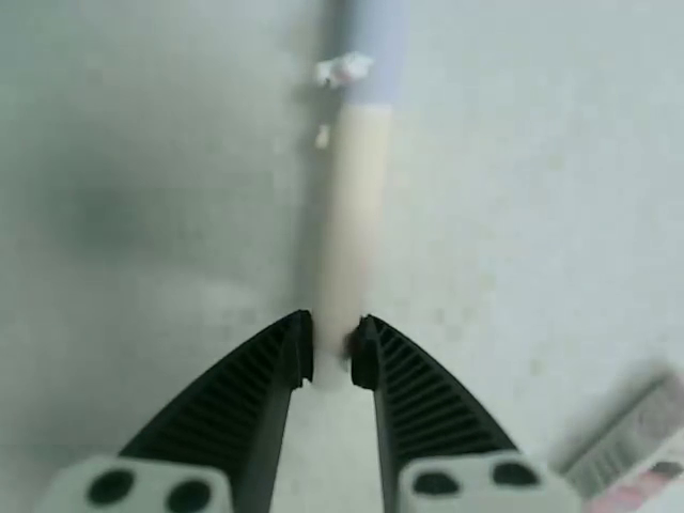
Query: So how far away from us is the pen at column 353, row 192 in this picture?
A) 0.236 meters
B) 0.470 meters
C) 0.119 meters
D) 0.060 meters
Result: C
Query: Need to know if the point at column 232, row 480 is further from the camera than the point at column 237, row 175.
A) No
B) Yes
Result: A
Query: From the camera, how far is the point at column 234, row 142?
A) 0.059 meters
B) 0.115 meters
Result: B
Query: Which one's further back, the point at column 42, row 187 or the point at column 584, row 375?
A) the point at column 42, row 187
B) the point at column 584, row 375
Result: B
